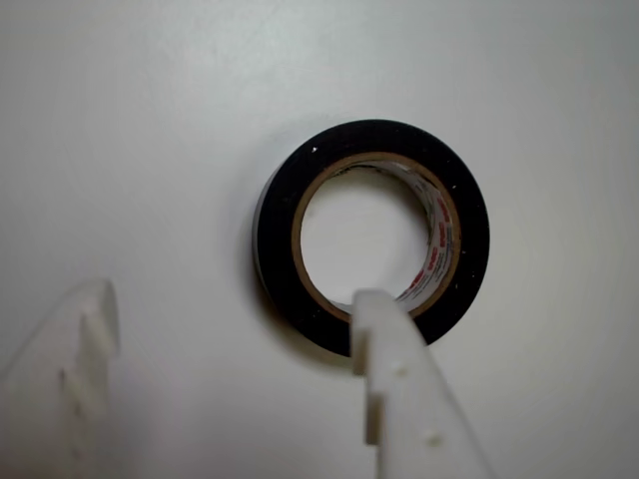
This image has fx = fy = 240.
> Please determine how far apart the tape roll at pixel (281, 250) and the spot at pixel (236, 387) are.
Approximately 0.076 m
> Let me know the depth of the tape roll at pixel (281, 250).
Approximately 0.111 m
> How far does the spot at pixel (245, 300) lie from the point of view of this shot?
Approximately 0.125 m
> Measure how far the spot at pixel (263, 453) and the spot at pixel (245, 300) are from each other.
Approximately 0.081 m
